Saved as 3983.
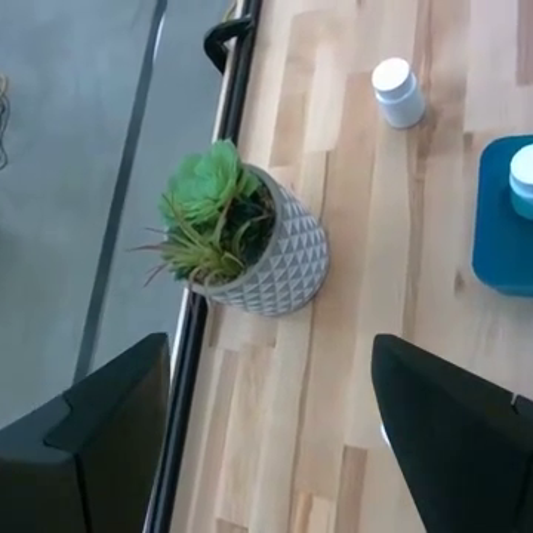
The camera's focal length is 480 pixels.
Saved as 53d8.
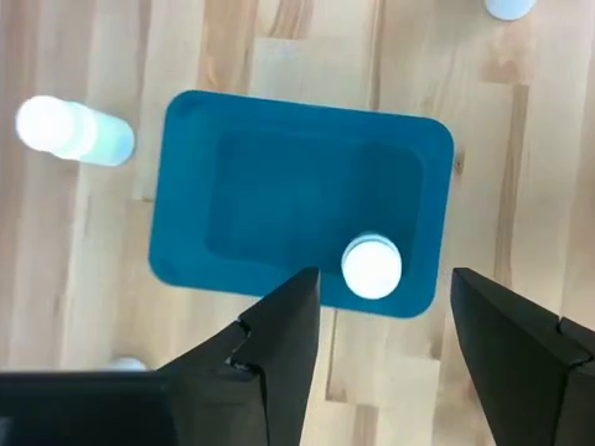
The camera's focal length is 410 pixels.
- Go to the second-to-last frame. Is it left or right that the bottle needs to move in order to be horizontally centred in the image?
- Left.
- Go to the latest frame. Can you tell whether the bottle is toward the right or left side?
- Left.
